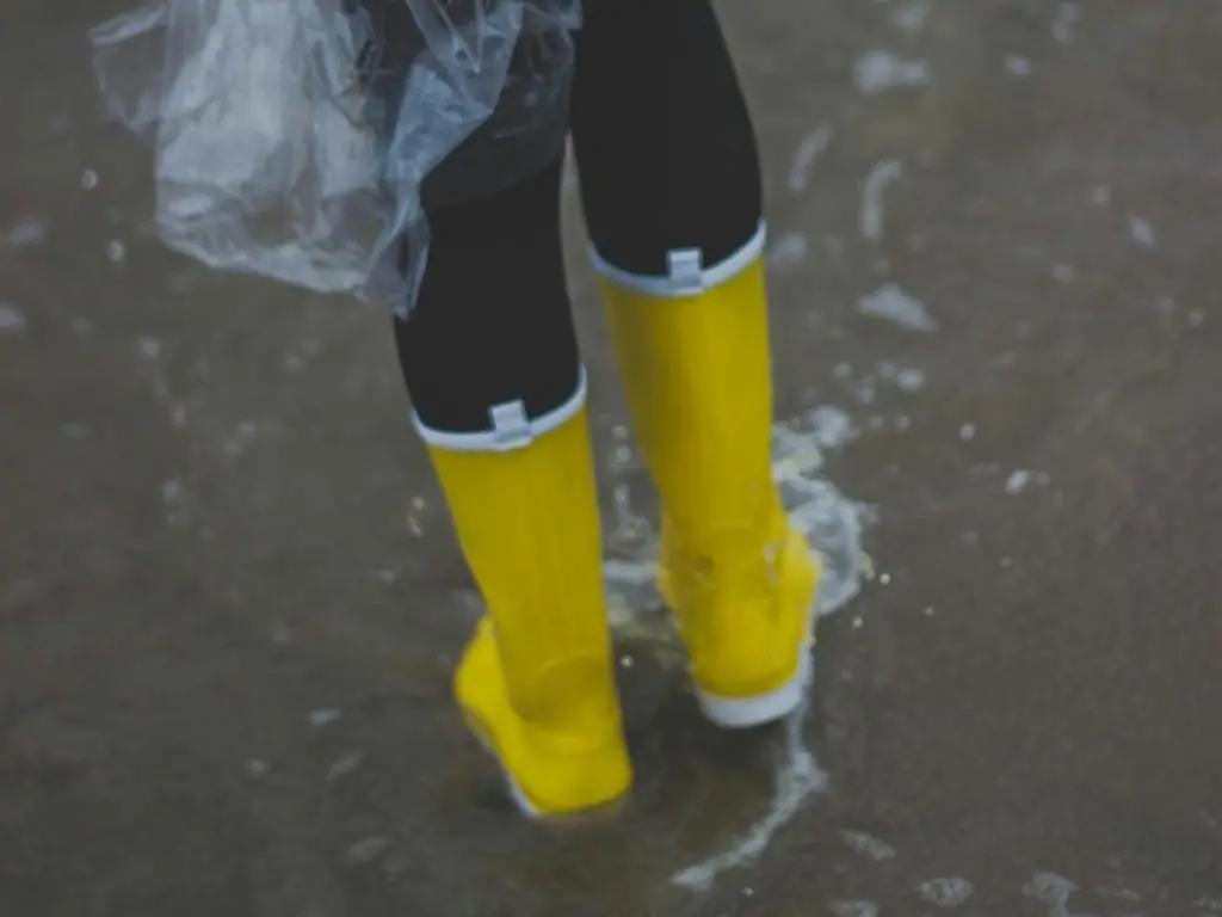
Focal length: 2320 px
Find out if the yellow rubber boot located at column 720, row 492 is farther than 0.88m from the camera Yes.
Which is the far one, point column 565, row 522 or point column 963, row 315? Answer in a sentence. Out of point column 565, row 522 and point column 963, row 315, the one further from the camera is point column 963, row 315.
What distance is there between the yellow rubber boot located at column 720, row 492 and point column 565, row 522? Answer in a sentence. The yellow rubber boot located at column 720, row 492 and point column 565, row 522 sit about 0.14m from each other.
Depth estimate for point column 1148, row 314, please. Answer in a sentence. The camera sees point column 1148, row 314 at a depth of 2.22m.
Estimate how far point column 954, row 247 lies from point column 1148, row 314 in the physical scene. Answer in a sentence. A string stretched from point column 1148, row 314 to point column 954, row 247 would measure 0.22m.
